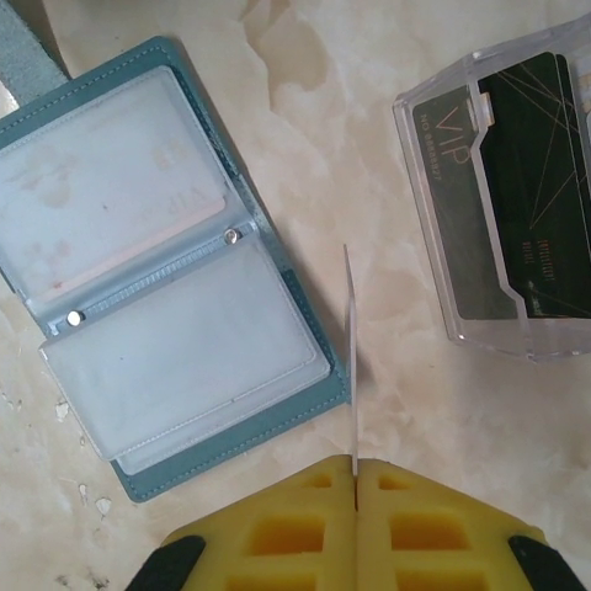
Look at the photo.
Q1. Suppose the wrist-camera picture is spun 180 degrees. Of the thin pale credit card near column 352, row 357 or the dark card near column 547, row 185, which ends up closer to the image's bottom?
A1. The dark card

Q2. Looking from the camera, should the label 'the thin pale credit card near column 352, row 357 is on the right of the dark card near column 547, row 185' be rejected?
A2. Yes

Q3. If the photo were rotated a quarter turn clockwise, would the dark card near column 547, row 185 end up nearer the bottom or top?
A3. Bottom

